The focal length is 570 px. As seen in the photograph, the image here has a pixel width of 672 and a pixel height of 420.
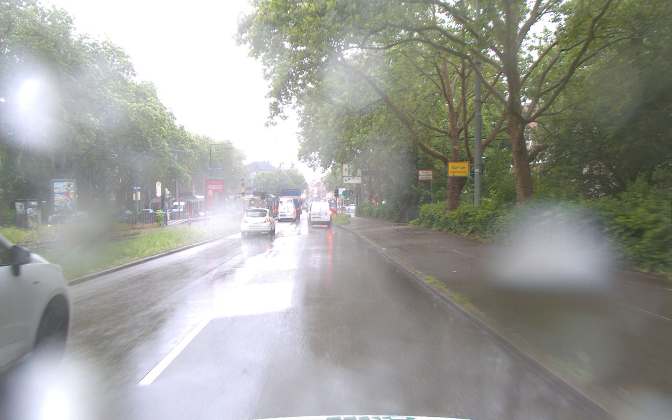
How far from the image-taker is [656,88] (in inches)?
1112

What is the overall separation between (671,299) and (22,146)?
5723cm

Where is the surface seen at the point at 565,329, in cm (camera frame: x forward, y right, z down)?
(660, 261, 137)

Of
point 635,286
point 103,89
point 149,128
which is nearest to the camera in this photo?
point 635,286

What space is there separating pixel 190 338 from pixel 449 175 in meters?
19.5

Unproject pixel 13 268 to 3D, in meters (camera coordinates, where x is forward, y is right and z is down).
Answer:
(4.37, -2.53, 0.46)

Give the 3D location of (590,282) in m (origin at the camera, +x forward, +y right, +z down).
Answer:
(10.14, 4.47, 1.30)

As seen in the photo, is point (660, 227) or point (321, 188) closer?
point (660, 227)

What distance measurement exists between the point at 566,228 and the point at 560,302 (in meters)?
6.99

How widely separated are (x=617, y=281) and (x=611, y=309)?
280 centimetres

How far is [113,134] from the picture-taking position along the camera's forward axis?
6077 cm

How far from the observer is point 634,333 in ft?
20.6

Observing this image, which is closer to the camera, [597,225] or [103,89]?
[597,225]

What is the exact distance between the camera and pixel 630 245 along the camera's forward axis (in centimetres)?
1172

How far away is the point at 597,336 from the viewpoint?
6320 millimetres

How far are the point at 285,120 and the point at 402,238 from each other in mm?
10480

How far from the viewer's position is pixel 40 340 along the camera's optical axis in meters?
4.91

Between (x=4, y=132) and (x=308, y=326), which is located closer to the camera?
(x=308, y=326)

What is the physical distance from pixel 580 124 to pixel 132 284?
3594 cm

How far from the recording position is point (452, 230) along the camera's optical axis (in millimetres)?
28850

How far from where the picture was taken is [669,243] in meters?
10.7

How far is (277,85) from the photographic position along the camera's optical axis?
24.6m

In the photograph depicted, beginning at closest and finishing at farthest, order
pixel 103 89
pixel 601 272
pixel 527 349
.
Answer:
pixel 527 349 → pixel 601 272 → pixel 103 89
